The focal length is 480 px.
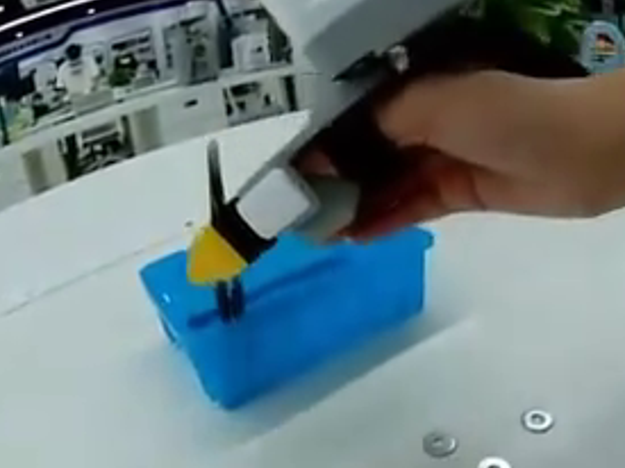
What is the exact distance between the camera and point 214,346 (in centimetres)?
23.7

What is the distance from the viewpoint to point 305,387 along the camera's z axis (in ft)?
0.865

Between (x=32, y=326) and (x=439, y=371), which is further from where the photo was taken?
(x=32, y=326)

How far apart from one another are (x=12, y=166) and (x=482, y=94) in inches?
99.61

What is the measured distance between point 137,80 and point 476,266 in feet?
16.630

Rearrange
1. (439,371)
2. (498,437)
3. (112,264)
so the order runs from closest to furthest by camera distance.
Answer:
(498,437), (439,371), (112,264)

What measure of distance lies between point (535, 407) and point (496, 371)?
3.5 cm

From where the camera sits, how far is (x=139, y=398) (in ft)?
0.908

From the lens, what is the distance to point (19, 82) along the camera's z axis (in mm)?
3951

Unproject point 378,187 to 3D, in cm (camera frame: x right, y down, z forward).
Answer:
(2.7, -1.9, 19.8)

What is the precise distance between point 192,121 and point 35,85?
10.207 ft

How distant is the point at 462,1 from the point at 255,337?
187 mm

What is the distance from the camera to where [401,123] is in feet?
0.523

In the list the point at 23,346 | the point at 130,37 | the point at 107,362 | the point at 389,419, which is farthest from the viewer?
the point at 130,37

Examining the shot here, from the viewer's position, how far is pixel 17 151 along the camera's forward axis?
2088mm

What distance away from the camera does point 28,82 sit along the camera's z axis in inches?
169.90

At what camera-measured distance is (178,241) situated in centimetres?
49.7

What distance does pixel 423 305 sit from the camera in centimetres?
32.1

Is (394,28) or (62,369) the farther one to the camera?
(62,369)

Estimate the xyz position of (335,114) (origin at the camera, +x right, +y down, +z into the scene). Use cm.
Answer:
(0.7, -4.0, 15.9)

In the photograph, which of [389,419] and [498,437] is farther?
[389,419]

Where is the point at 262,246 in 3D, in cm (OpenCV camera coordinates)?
(-2.1, 0.5, 20.1)

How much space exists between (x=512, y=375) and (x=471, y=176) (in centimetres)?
12.7
